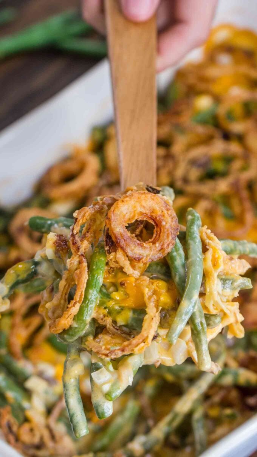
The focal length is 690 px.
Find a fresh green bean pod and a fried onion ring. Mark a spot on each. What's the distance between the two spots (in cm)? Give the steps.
Fresh green bean pod: pixel (197, 312), depth ≈ 31.6 cm
Fried onion ring: pixel (74, 267), depth ≈ 31.6 cm
Offset in the image plane ≈ 6.0 cm
Depth offset = 31.6 − 31.6 = 0.0 cm
Straight-line distance = √(offset in the image plane² + depth offset²) = √(6.0² + 0.0²) = 6.0 cm
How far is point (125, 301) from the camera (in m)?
0.323
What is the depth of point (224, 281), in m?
0.336
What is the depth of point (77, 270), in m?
0.311
